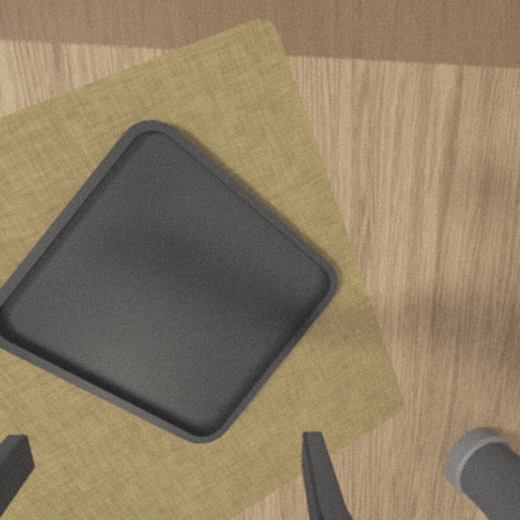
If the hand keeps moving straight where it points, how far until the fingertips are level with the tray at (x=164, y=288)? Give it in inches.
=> approximately 6.8 in
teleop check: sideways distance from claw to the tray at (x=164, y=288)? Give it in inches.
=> 1.7 in left
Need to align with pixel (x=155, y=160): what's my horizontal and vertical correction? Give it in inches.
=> 1.7 in left, 3.8 in up
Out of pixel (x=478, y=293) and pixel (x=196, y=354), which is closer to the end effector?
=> pixel (x=196, y=354)
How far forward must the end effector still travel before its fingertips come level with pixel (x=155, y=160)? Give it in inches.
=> approximately 7.1 in
